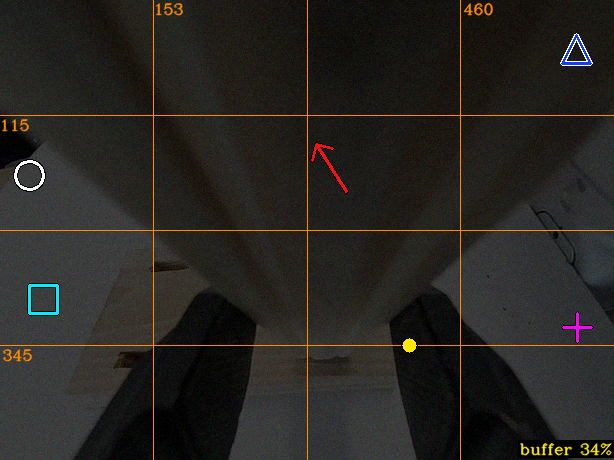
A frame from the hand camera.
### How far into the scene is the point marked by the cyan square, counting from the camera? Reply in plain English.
It's 26.9 cm away.

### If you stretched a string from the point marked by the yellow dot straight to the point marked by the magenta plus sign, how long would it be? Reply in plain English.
Around 22.0 cm.

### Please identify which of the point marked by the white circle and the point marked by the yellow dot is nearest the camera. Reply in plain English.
The point marked by the yellow dot is closest.

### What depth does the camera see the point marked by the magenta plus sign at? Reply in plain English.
Its depth is about 21.2 cm.

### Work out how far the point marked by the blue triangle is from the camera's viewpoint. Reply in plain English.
Maybe 3.1 cm.

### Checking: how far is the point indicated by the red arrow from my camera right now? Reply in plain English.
The depth is 3.7 cm.

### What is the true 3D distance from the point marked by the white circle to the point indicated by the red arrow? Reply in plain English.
roughly 53.1 cm

